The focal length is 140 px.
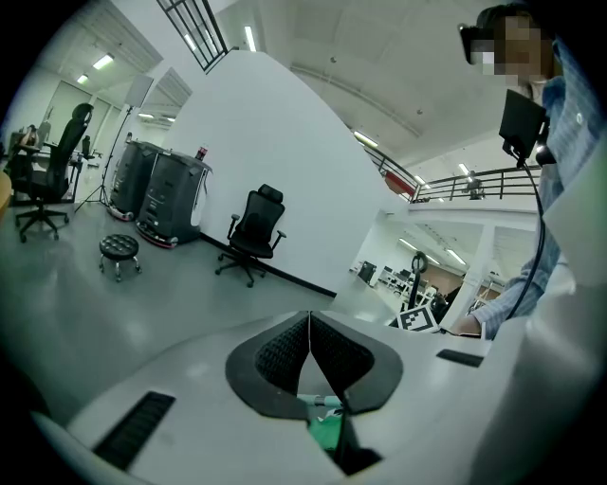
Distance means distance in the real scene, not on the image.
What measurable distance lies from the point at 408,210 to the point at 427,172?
3.371 meters

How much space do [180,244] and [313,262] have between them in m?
2.007

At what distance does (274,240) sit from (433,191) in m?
5.139

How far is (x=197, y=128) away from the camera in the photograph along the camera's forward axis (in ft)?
5.281

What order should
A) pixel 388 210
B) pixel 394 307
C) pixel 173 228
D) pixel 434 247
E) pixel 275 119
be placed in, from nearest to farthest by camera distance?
pixel 173 228 → pixel 275 119 → pixel 394 307 → pixel 388 210 → pixel 434 247

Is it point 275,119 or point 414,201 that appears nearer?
point 275,119

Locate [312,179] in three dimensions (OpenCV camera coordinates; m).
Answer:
(0.102, -0.938, 2.071)

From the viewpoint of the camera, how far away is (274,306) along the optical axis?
4.948ft

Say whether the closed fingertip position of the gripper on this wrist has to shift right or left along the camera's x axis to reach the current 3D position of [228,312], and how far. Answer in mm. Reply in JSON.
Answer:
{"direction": "left", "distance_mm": 694}

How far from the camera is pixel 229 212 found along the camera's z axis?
2007 millimetres

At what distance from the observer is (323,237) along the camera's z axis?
2.264 metres

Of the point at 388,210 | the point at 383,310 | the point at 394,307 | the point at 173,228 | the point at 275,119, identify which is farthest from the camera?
the point at 388,210

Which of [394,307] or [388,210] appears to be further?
[388,210]

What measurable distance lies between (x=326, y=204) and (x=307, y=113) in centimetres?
154.3

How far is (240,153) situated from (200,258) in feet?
5.240

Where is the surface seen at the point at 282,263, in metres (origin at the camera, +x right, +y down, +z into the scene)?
(-0.379, 0.368, 2.254)

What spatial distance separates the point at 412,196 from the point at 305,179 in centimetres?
400.9

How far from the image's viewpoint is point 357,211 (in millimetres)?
2254

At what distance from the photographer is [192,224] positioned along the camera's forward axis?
5.599 feet

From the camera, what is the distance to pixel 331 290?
2.438 m

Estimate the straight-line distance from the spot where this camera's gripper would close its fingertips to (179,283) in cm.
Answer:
154.5

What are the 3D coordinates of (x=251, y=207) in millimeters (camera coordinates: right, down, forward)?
(-755, -464, 1901)

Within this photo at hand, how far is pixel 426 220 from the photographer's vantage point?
3.255 metres

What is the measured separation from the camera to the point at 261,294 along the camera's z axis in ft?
5.272

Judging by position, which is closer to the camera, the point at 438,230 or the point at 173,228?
the point at 173,228

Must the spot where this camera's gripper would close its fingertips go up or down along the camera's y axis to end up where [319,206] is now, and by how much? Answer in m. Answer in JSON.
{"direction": "up", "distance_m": 0.581}

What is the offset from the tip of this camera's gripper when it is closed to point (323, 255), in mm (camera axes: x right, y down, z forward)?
(289, 182, 2207)
